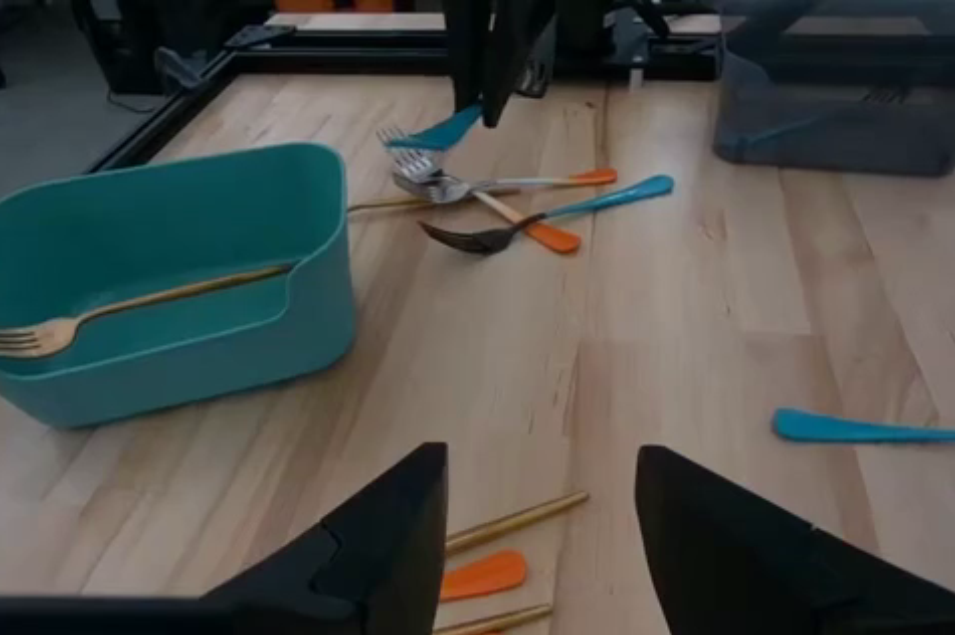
Would the fingertips stop short of being level with the gold fork at [27, 342] if the gripper moved 29 centimetres the way it points? True or false?
False
What horizontal direction, left or right, takes the gold utensil at [495, 529] to the gold fork at [27, 342] in this picture?
Left
To bring the gold utensil at [495, 529] over to the gold fork at [27, 342], does the robot need to move it down or up in the image?
Up
